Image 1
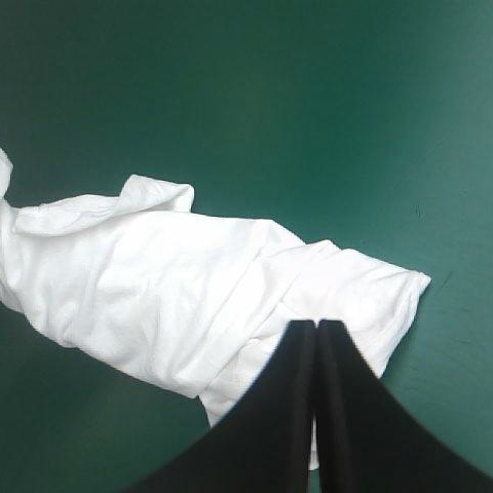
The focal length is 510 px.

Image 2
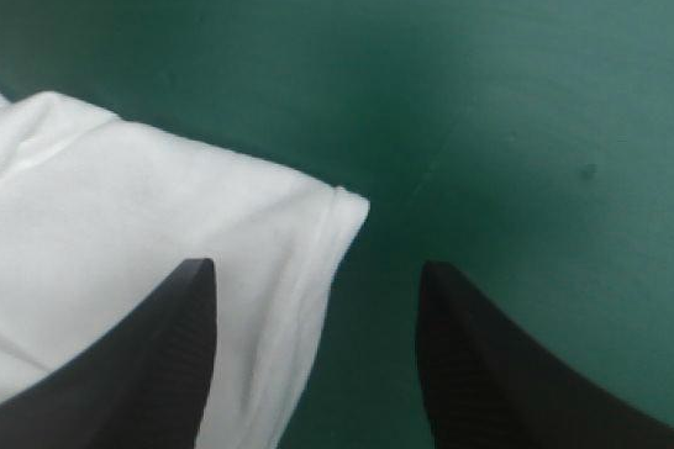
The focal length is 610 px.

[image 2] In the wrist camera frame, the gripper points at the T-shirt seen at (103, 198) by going up.
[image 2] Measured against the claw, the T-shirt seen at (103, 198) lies left.
